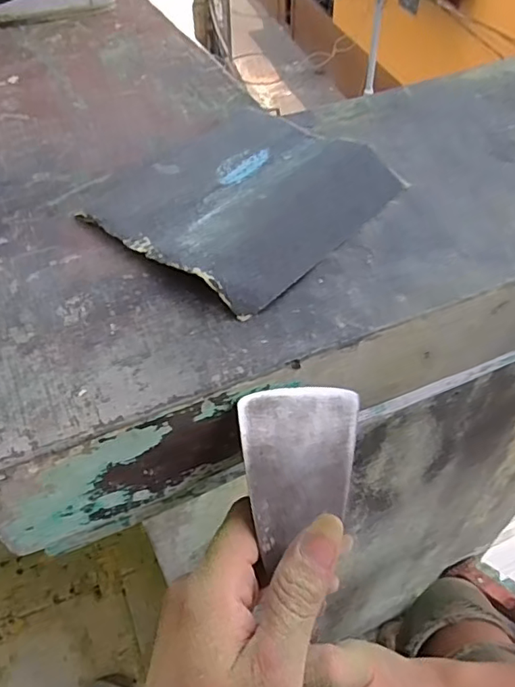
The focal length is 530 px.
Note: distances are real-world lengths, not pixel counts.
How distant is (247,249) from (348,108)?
0.191m

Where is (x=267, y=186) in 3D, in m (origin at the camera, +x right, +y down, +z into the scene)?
(0.005, -0.086, 0.293)

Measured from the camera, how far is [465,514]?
0.711 meters

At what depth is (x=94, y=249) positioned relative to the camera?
0.274 meters

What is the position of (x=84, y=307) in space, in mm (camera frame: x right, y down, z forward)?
(-80, -17, 247)

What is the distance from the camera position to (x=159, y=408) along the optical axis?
211mm

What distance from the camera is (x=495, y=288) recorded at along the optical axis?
10.05 inches

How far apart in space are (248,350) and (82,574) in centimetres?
101.1

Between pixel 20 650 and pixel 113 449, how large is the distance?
100.4cm

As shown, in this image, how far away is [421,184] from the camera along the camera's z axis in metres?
0.314

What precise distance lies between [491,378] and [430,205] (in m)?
0.206

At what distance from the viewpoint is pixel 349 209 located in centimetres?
29.0

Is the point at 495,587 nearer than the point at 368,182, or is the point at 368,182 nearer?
the point at 368,182

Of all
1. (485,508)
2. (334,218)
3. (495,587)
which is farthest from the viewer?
(495,587)

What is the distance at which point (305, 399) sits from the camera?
0.800 ft

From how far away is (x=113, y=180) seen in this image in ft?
1.043

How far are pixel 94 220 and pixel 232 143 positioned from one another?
0.329 ft

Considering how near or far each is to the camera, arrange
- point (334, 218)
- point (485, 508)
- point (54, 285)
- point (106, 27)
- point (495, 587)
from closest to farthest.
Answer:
point (54, 285) < point (334, 218) < point (106, 27) < point (485, 508) < point (495, 587)

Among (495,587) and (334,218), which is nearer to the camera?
(334,218)

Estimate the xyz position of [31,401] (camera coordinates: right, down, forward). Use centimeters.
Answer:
(-9.0, 2.3, 21.1)

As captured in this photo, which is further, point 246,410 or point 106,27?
point 106,27

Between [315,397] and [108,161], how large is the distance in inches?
7.98

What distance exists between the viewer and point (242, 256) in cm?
25.1
